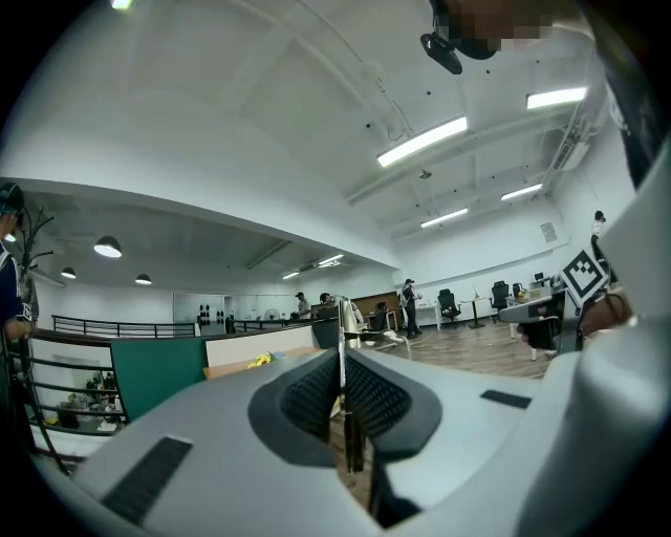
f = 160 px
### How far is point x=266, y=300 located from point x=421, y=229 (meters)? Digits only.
5.89

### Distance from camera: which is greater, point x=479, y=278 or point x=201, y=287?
point x=201, y=287

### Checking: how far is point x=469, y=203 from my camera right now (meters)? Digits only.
3.39

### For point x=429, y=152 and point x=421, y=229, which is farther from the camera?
point x=421, y=229

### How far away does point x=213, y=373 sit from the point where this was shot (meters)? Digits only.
0.79

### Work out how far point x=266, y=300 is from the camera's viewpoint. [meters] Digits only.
5.53

